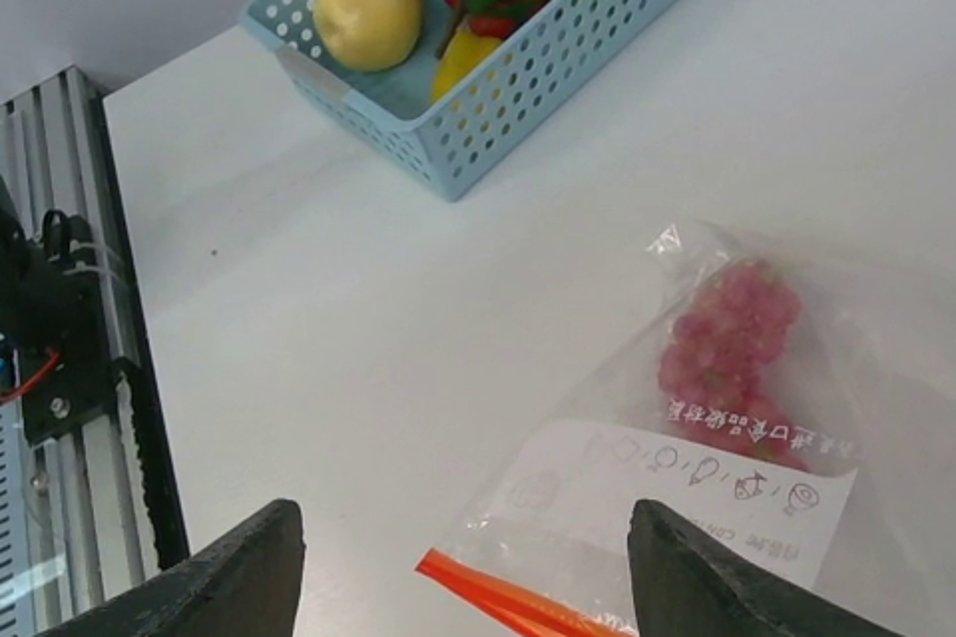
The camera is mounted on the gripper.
in the picture, is the bag seen at x=881, y=436 down or up relative to the light-blue basket seen at x=449, y=140?
Down
I need the bag seen at x=881, y=436 at the light-blue basket seen at x=449, y=140. Do I move it left or right in the picture?
Left
